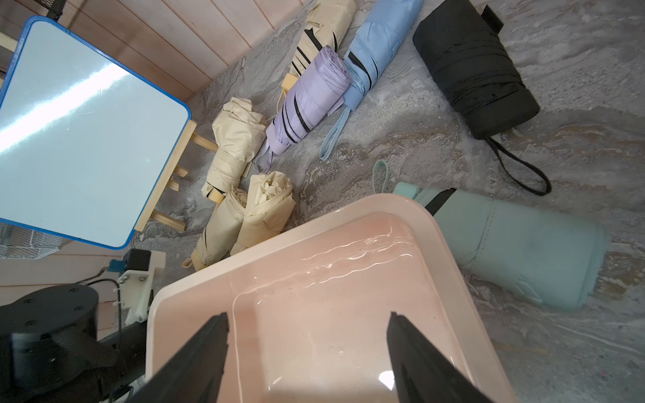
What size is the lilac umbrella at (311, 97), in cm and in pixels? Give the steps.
True size: about 21.8 cm
Opposite edges: (257, 167), (341, 59)
Size in pixels = sqrt((341 - 257)^2 + (167 - 59)^2) = 137 px
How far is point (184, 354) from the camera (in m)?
0.071
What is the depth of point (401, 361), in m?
0.083
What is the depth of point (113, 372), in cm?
23.6
